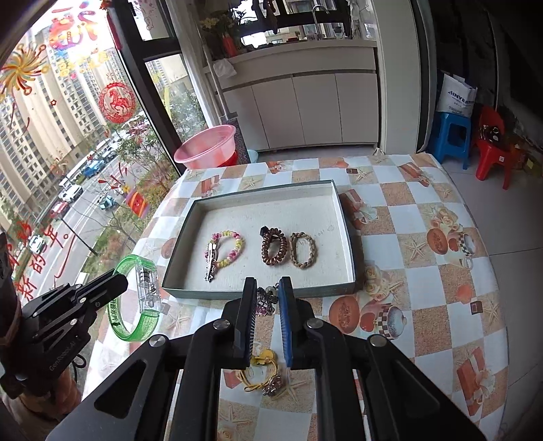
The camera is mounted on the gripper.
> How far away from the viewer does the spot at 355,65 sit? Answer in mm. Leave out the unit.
917
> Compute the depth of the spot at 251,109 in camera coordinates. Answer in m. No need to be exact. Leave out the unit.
1.33
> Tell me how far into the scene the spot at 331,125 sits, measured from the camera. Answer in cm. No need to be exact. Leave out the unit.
132
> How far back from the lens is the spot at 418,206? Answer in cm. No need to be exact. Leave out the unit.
31
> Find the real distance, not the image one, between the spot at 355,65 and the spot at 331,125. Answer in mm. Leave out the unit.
505
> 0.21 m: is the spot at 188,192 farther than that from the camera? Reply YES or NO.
YES
